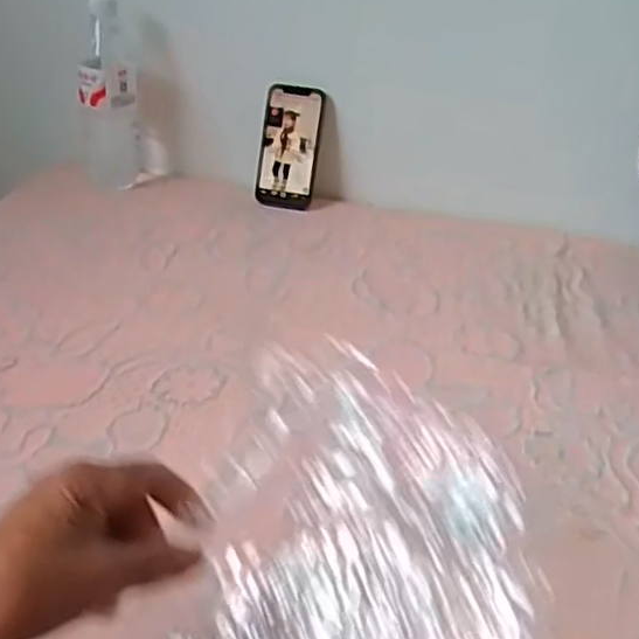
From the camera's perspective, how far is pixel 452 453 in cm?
35.2

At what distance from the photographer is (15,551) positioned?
0.985ft

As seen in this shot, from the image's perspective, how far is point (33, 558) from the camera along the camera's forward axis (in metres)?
0.301

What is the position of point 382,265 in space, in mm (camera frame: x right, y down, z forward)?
(69, -59, 819)

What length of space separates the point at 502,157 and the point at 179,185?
18.35 inches

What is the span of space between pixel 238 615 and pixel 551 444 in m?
0.323

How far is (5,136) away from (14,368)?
0.694 meters

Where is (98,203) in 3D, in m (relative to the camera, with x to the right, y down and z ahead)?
(-0.264, -0.138, 0.895)

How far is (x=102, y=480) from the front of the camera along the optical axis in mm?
337

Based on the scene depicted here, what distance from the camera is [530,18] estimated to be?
1032 mm

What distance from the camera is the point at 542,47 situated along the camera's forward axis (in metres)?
1.040

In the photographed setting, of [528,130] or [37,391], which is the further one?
[528,130]

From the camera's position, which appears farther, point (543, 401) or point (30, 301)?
point (30, 301)

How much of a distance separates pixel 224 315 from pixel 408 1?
0.596 m

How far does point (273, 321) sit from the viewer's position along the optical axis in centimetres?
70.4

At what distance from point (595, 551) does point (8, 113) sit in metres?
1.058

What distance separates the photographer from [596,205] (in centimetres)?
105.4

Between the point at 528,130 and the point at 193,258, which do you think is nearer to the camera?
the point at 193,258

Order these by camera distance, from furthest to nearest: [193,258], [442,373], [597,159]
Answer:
[597,159]
[193,258]
[442,373]

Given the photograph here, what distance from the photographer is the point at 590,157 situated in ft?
3.429

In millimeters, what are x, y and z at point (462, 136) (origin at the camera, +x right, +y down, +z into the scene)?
(209, -269, 1099)

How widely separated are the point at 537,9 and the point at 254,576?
0.928 metres

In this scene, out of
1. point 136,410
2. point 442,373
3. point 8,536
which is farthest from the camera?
point 442,373
